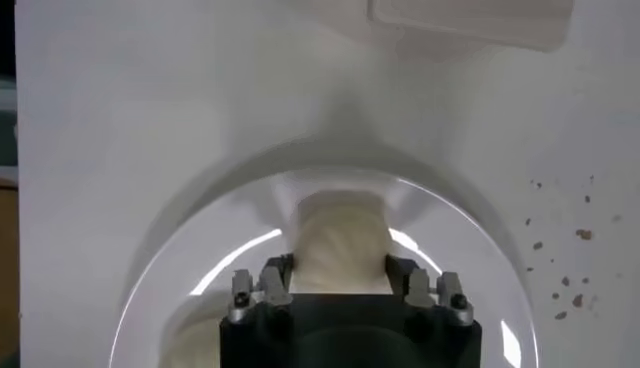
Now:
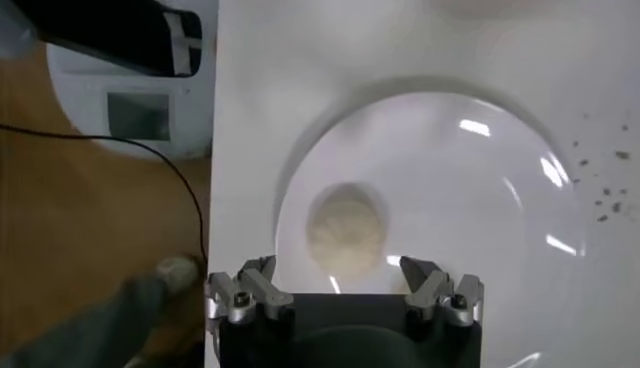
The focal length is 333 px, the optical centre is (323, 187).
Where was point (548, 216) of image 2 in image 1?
[493, 321]
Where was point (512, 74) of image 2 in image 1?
[446, 131]
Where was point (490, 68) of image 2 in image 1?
[416, 123]
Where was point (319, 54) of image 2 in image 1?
[176, 105]
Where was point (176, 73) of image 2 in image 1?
hidden
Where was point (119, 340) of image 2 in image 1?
out of view
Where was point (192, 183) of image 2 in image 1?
hidden
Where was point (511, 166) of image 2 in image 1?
[445, 258]
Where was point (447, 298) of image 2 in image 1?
on the gripper
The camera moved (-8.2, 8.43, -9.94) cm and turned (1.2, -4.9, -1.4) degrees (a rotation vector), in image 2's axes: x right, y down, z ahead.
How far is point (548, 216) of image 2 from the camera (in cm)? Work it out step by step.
Same point in image 1: (493, 321)
Lens distortion: small
With the camera's turn undone = (493, 321) rotated by (-1.2, 4.9, 1.4) degrees = (529, 341)
Shift in y = 341 - 216 = 125 px
Pixels from centre = 341 - 187 = 154 px
Depth = (focal length · move down - pixels from centre · move ahead) / shift = (333 · 8.43 - 154 · (-9.94)) / 125 = (2807.19 - (-1530.76)) / 125 = 4337.95 / 125 = 34.7 cm
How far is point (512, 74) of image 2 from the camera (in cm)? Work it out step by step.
Same point in image 1: (446, 131)
Lens distortion: small
With the camera's turn undone = (446, 131) rotated by (-1.2, 4.9, 1.4) degrees = (480, 140)
Shift in y = 140 - 74 = 66 px
Pixels from centre = 140 - 187 = -47 px
Depth = (focal length · move down - pixels from centre · move ahead) / shift = (333 · 8.43 - (-47) · (-9.94)) / 66 = (2807.19 - 467.18) / 66 = 2340.01 / 66 = 35.5 cm
